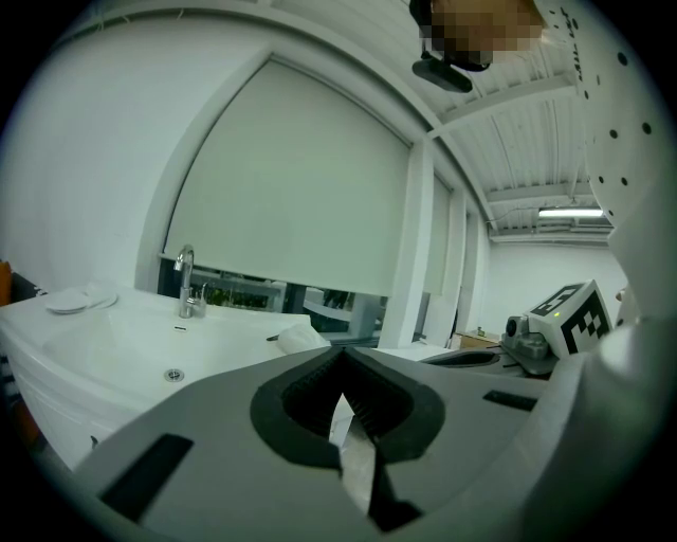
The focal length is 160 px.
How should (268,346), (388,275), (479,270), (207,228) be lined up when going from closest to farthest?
(268,346) < (207,228) < (388,275) < (479,270)

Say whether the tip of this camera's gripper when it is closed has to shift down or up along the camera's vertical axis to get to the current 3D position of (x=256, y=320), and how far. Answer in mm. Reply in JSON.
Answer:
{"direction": "down", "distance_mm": 142}

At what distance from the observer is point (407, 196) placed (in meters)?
1.294

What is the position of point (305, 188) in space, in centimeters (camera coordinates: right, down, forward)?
(-19.2, -45.9, 83.2)

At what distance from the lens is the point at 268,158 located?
707 millimetres

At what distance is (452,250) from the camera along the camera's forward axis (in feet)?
5.871

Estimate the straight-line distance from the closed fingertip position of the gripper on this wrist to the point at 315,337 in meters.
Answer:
0.383

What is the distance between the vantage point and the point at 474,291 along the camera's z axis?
2.142m

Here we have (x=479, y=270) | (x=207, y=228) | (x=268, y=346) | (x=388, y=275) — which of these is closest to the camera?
(x=268, y=346)

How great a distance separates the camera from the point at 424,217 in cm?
122.8

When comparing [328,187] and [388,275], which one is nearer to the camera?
[328,187]

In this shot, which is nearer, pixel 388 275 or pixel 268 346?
pixel 268 346

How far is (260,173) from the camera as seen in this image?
70.0 cm

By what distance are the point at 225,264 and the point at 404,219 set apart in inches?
52.22

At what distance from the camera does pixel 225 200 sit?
633mm

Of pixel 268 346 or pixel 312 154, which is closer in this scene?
pixel 268 346

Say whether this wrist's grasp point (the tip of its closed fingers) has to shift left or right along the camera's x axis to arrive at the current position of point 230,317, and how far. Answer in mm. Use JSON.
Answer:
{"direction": "left", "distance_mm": 425}

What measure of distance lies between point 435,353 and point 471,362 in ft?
4.613

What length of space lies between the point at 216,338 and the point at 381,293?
1.066 metres

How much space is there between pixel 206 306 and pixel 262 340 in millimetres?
266

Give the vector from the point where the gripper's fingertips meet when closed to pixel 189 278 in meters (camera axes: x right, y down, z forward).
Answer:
(-0.508, -0.026, 0.311)

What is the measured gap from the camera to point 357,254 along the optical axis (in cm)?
105.2

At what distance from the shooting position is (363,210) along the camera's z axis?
105.3 cm

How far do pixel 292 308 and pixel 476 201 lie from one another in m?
3.119

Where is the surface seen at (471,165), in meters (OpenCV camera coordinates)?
(1.733, -1.384, 1.526)

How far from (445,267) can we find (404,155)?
1400mm

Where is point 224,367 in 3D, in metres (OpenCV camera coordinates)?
(-0.283, 0.240, 0.310)
